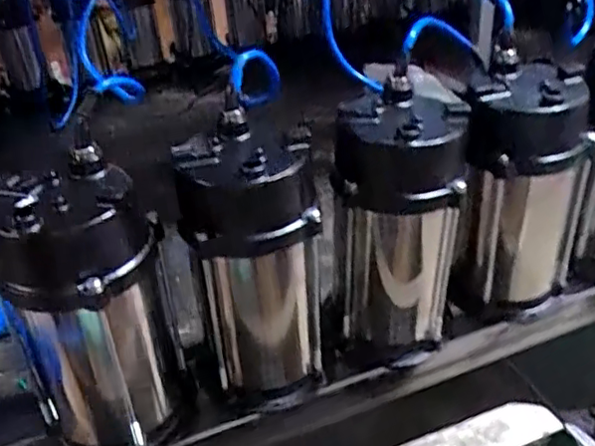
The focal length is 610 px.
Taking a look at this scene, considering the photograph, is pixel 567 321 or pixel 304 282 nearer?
pixel 304 282

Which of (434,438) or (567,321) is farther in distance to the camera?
(567,321)

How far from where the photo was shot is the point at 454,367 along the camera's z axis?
2.218 ft

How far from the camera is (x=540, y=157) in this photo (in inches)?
21.64

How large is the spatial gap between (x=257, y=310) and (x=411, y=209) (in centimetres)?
22.1

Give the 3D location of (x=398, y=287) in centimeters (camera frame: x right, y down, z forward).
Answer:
(10.7, 6.8, 64.2)

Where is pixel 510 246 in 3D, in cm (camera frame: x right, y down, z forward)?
(22.1, 2.4, 62.7)

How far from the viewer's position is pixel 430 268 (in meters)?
0.585

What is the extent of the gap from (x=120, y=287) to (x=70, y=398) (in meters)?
0.152

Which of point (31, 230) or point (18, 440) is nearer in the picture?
point (31, 230)

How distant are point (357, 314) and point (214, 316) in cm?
15.6

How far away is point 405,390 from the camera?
0.666 meters

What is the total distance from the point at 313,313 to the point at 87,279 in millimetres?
222

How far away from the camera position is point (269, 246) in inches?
19.22

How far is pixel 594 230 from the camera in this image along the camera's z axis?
691 mm

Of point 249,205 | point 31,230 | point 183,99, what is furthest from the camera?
point 183,99

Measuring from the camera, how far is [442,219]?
0.541 metres

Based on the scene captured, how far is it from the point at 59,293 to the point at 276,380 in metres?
0.242

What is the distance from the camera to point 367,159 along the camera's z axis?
51.5cm

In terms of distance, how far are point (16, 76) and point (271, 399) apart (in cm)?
104.3

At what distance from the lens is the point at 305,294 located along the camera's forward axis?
1.835 feet

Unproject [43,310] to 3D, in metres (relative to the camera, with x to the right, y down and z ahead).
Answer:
(-0.189, 0.065, 0.451)

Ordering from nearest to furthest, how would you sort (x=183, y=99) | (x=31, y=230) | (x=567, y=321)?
(x=31, y=230) < (x=567, y=321) < (x=183, y=99)
